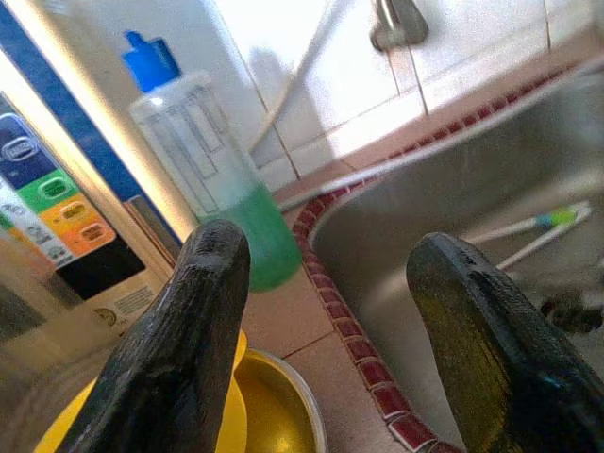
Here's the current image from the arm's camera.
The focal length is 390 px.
- Tell me the distance between the surface at (271, 45) and the surface at (196, 130).
- 21.6 centimetres
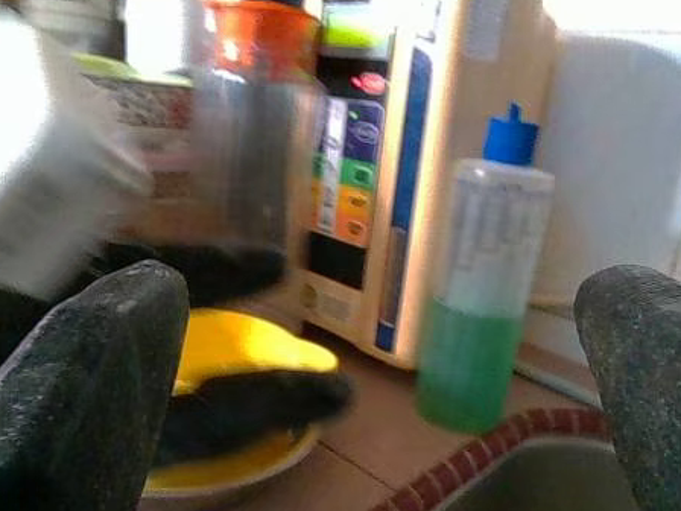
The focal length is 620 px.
- Tell me the distance between the surface at (329, 157) and the surface at (367, 79).
- 6.2 centimetres
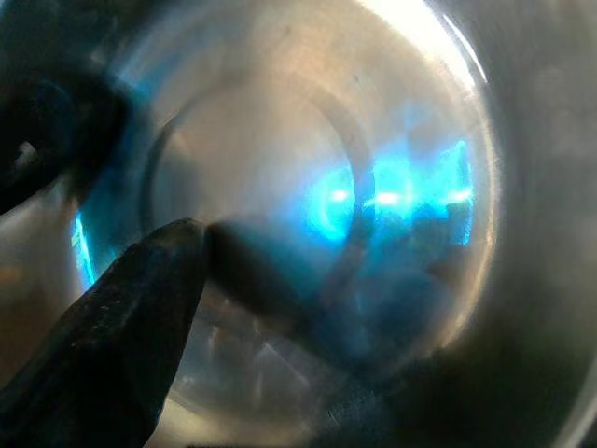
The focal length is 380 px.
- Tell me the distance between the surface at (71, 289) and the surface at (225, 317).
- 6.2 centimetres
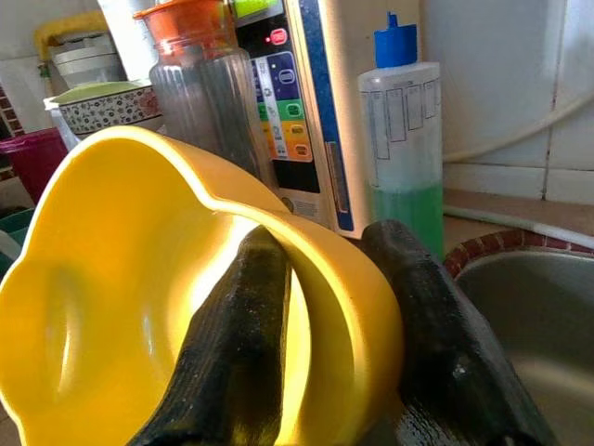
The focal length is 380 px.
- Tell me the distance between the surface at (63, 335) and the surface at (497, 35).
- 42.5 centimetres
